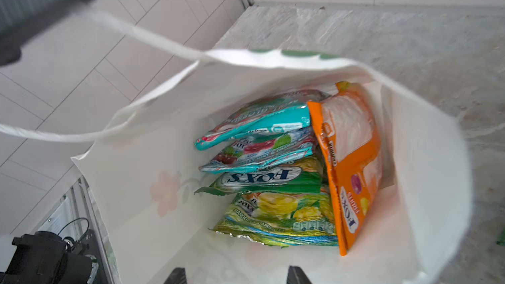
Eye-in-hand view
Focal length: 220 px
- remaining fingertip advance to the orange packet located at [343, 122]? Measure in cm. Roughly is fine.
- 13 cm
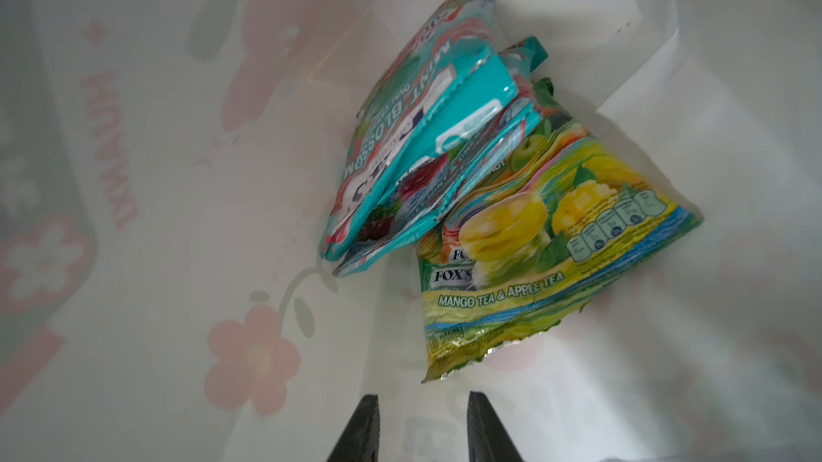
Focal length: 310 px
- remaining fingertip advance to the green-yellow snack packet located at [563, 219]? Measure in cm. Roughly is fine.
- 9 cm
